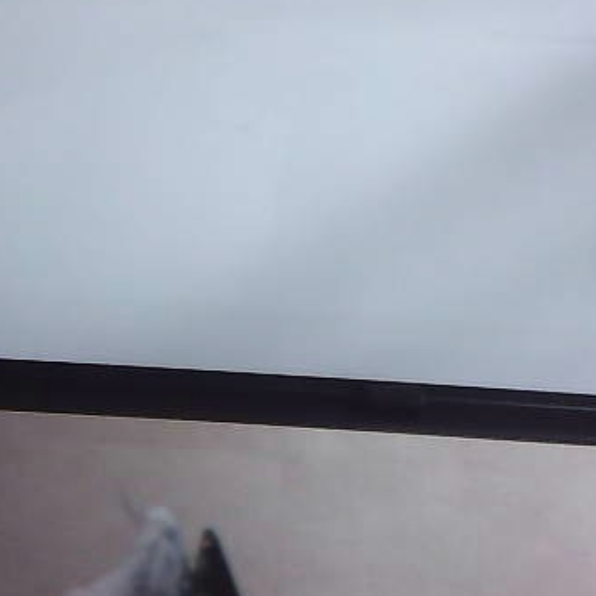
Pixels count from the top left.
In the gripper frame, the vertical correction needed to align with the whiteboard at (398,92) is 4.4 centimeters down.
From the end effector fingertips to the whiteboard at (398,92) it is 30.7 centimeters.
